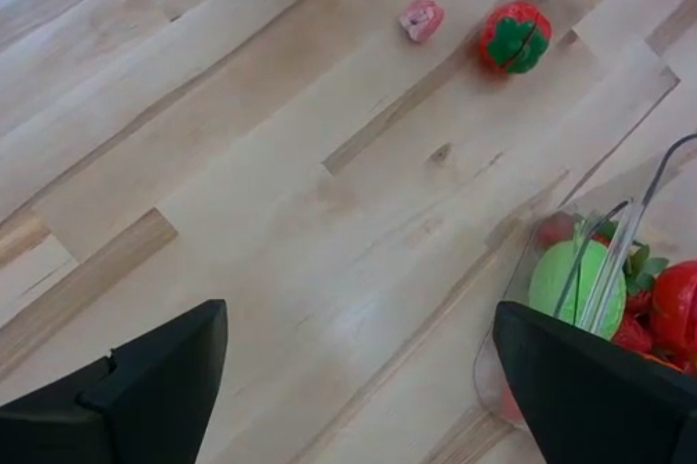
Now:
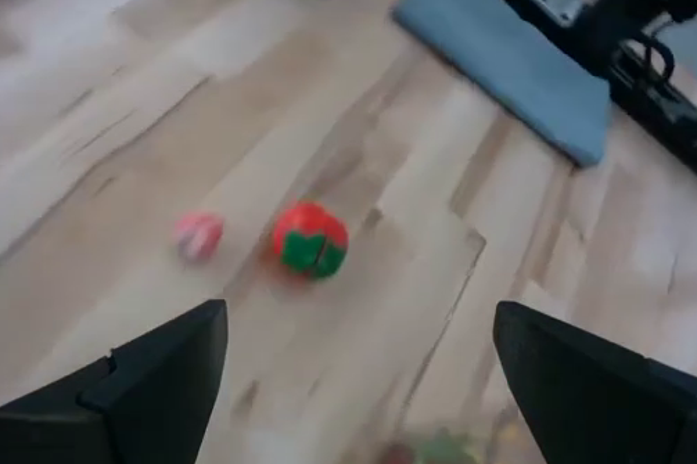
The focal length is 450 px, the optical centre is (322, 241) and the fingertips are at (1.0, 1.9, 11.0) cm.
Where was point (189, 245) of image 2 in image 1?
[413, 24]
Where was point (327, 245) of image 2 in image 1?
[534, 34]
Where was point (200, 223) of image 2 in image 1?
[427, 6]
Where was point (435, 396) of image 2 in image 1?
[598, 194]
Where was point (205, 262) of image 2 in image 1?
[423, 43]
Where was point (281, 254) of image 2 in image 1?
[488, 45]
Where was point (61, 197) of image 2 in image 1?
out of view
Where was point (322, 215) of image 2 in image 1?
[534, 9]
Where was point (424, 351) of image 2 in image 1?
[594, 159]
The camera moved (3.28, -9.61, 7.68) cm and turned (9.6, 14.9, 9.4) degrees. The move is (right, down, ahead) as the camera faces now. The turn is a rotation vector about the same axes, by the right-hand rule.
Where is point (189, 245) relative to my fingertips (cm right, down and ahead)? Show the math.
Match in image 1: (413, 24)
Lens distortion: small
With the camera's turn undone = (413, 24) rotated by (-9.6, -14.9, -9.4) degrees = (265, 111)
Disparity in y = 111 - 245 = -134 px
Pixels from centre = 111 - 241 = -130 px
Depth = (focal length × move down - pixels from centre × move ahead) / disparity = (450 × (-9.61) - (-130) × 7.68) / (-134) = (-4324.5 - (-998.4)) / (-134) = -3326.1 / (-134) = 24.8 cm
Right of the camera = (x - centre x) × depth / focal length = (189 - 322) × 24.8 / 450 = -7.3 cm
Down from the camera = (y - centre y) × depth / focal length = (245 - 241) × 24.8 / 450 = 0.2 cm
Offset = (right, down, depth) - fingertips = (-7.3, 0.2, 24.8) - (1.0, 1.9, 11.0) = (-8.3, -1.7, 13.8) cm
If I closed now, would that point be between the fingertips? no
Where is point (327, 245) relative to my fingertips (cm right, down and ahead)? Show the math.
Match in image 1: (534, 34)
Lens distortion: small
With the camera's turn undone = (534, 34) rotated by (-9.6, -14.9, -9.4) degrees = (371, 112)
Disparity in y = 112 - 245 = -133 px
Pixels from centre = 112 - 241 = -129 px
Depth = (focal length × move down - pixels from centre × move ahead) / disparity = (450 × (-9.61) - (-129) × 7.68) / (-133) = (-4324.5 - (-990.72)) / (-133) = -3333.78 / (-133) = 25.1 cm
Right of the camera = (x - centre x) × depth / focal length = (327 - 322) × 25.1 / 450 = 0.3 cm
Down from the camera = (y - centre y) × depth / focal length = (245 - 241) × 25.1 / 450 = 0.2 cm
Offset = (right, down, depth) - fingertips = (0.3, 0.2, 25.1) - (1.0, 1.9, 11.0) = (-0.7, -1.7, 14.1) cm
If I closed now, would that point be between the fingertips? no
